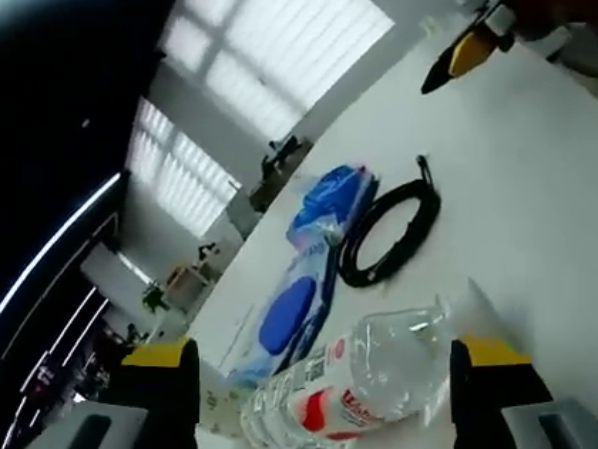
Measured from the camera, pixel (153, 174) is 3.92 meters away.
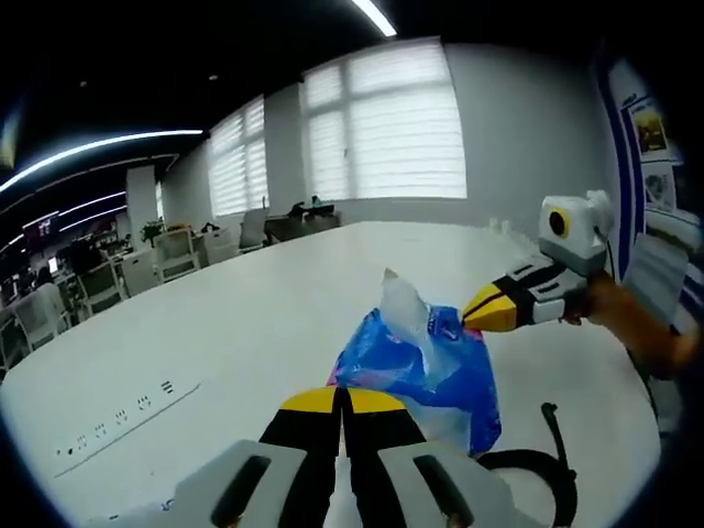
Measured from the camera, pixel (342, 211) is 2.36 meters away.
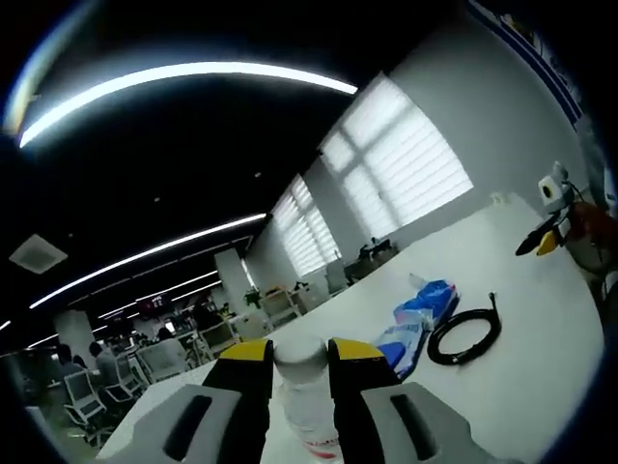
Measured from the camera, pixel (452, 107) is 1.32 meters away.
